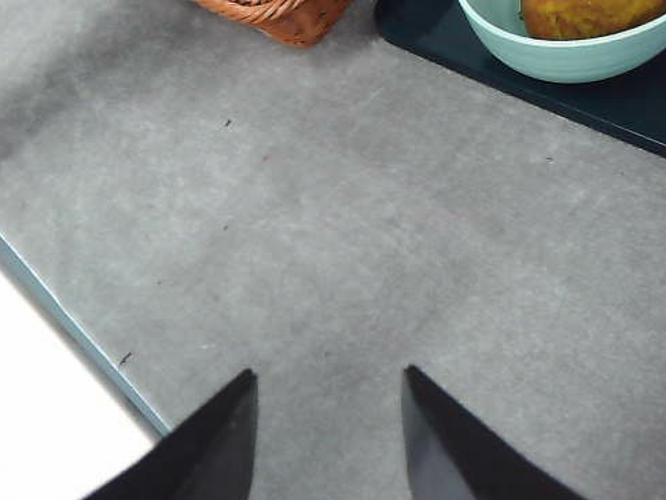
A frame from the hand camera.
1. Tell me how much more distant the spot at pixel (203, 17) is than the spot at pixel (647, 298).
approx. 17.8 cm
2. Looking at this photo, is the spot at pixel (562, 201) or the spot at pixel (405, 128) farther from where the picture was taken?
the spot at pixel (405, 128)
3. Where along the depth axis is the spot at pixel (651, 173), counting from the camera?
approx. 29.3 cm
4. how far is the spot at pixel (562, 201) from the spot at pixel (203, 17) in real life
approx. 29.1 cm
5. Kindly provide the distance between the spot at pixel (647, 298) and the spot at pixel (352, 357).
approx. 13.3 cm
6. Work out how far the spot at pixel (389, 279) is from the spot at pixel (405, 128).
approx. 9.2 cm
